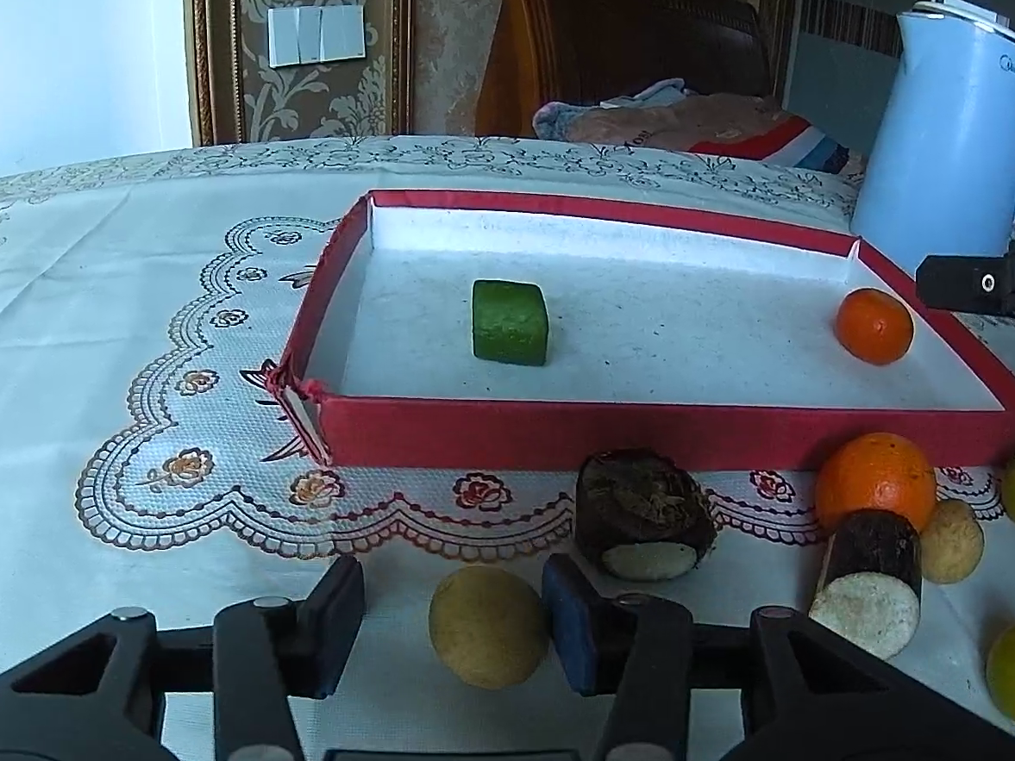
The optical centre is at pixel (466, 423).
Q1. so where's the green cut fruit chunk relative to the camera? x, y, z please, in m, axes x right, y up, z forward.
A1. [0.021, 0.036, 0.245]

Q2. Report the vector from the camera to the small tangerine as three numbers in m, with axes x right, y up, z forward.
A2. [0.209, 0.045, 0.270]

